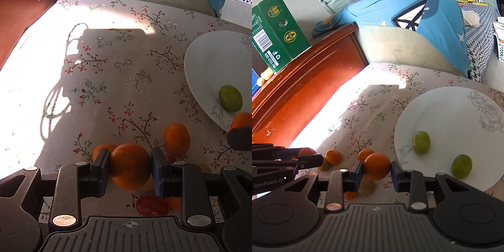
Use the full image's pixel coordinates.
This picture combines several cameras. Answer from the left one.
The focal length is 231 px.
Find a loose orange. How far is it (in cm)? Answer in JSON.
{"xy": [177, 137], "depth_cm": 22.7}
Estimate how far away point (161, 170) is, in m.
0.11
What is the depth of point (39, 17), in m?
0.37
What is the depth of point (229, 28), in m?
0.38
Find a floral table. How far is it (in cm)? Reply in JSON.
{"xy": [107, 77], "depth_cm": 30.0}
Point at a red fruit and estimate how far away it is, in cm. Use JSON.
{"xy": [151, 206], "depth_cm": 19.4}
